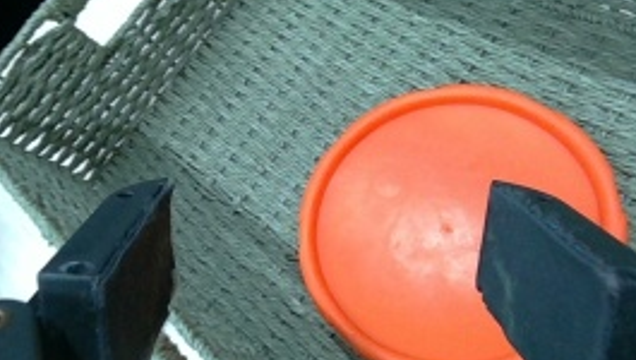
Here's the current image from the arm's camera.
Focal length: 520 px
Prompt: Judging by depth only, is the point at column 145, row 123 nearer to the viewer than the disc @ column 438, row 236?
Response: no

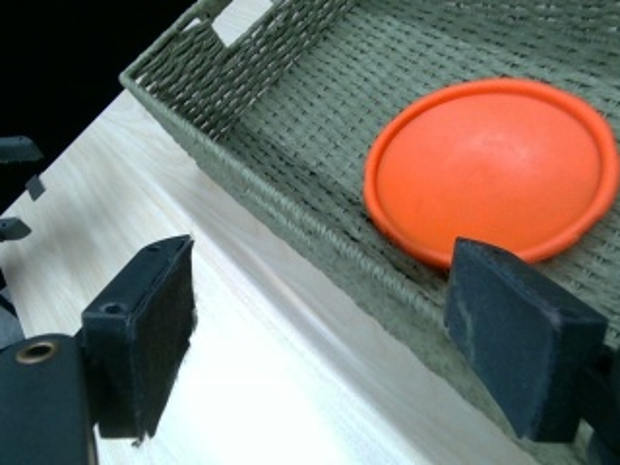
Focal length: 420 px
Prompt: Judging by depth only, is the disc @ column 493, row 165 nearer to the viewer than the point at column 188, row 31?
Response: yes

